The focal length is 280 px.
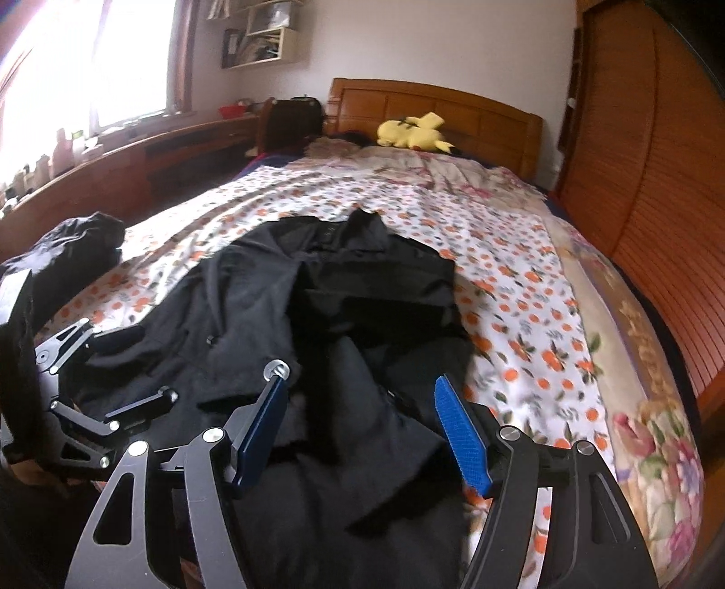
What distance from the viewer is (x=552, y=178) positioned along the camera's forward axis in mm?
1498

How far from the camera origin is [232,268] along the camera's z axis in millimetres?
442

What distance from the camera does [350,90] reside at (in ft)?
4.987

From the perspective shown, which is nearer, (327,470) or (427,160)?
(327,470)

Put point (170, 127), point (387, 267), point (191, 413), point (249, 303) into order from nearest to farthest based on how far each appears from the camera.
1. point (191, 413)
2. point (249, 303)
3. point (387, 267)
4. point (170, 127)

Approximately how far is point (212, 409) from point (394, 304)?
10.03 inches

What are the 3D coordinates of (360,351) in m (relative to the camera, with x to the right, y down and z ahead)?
(-0.003, 0.052, 0.335)

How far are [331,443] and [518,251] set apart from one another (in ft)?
2.168

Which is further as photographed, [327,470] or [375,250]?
[375,250]

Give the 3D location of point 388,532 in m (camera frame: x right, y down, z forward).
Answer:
(0.020, 0.178, 0.167)

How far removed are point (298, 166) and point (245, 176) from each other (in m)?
0.269

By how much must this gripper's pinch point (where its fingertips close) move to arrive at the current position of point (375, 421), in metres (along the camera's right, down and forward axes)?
(0.010, 0.064, 0.105)

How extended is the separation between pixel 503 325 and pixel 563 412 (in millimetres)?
179

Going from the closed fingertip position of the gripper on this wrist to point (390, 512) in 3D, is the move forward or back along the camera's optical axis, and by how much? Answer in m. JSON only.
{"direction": "forward", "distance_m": 0.048}

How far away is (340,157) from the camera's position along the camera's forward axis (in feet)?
4.468

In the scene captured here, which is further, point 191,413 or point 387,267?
point 387,267

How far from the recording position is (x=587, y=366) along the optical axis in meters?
0.334

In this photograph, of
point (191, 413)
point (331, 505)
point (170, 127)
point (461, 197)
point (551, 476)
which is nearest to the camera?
point (551, 476)

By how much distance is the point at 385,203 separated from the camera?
81.2cm

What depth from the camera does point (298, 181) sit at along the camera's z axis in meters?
0.937

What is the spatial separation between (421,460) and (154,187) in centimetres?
157.6

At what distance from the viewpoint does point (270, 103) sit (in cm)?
101.5

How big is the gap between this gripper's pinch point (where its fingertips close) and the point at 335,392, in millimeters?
146

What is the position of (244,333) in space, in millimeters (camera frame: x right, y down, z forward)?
(-138, 30, 305)

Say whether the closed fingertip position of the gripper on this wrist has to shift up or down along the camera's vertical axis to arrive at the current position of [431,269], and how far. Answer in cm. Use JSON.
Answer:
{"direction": "up", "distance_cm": 10.1}

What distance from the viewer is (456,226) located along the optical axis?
72.6cm

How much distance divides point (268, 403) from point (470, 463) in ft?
0.258
